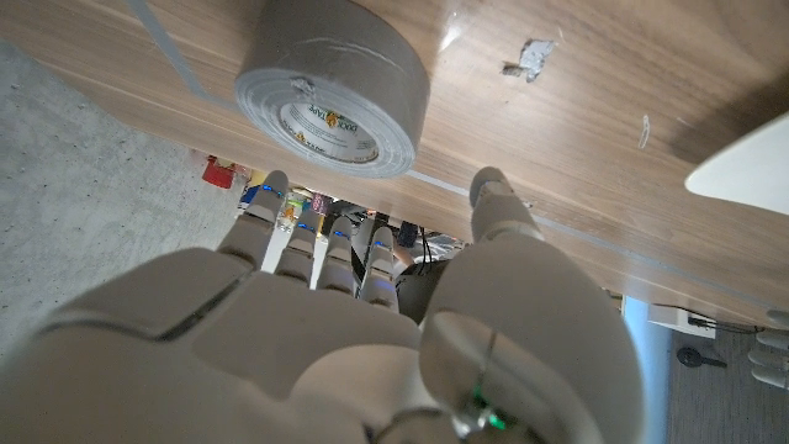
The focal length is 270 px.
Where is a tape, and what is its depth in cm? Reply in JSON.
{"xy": [333, 82], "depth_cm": 15.3}
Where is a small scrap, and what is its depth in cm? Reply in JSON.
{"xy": [538, 48], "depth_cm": 15.6}
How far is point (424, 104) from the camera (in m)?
0.199
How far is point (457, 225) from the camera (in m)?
0.541
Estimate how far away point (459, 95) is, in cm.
20.6
